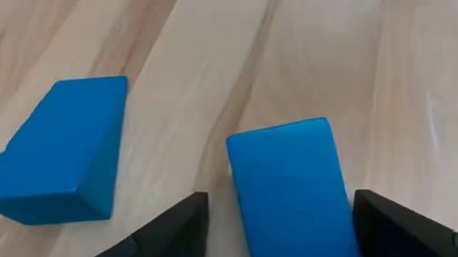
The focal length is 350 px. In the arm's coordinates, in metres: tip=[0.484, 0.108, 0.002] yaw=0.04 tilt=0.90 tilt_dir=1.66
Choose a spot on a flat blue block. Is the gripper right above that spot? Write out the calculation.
Flat blue block: at (297, 221)
Spot straight below the gripper: (281, 206)
Error right in the picture ≈ 0.004 m
Error up in the picture ≈ -0.010 m
Picture right, in the arm's axes = (cos(yaw), sin(yaw)) = (cos(0.04), sin(0.04)) = (0.999, 0.040)
Picture up, in the arm's axes = (-sin(yaw), cos(yaw)) = (-0.040, 0.999)
Move = error right × picture right + error up × picture up = 0.004 × (0.999, 0.040) + (-0.010) × (-0.040, 0.999) = (0.004, -0.010) m
Target = tip + move = (0.484, 0.108) + (0.004, -0.010) = (0.488, 0.098) m
Distance to move = √(0.004² + (-0.010)²) = 0.011 m
Lined up (within 0.02 m)? 0.011 < 0.02, so yes
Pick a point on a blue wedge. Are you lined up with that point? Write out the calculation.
Blue wedge: at (56, 151)
Spot straight below the gripper: (281, 206)
Error right in the picture ≈ -0.067 m
Error up in the picture ≈ 0.011 m
Picture right, in the arm's axes = (cos(yaw), sin(yaw)) = (cos(0.04), sin(0.04)) = (0.999, 0.040)
Picture up, in the arm's axes = (-sin(yaw), cos(yaw)) = (-0.040, 0.999)
Move = error right × picture right + error up × picture up = -0.067 × (0.999, 0.040) + 0.011 × (-0.040, 0.999) = (-0.067, 0.008) m
Target = tip + move = (0.484, 0.108) + (-0.067, 0.008) = (0.417, 0.116) m
Distance to move = √((-0.067)² + 0.008²) = 0.067 m
Lined up (within 0.02 m)? 0.067 ≥ 0.02, so no
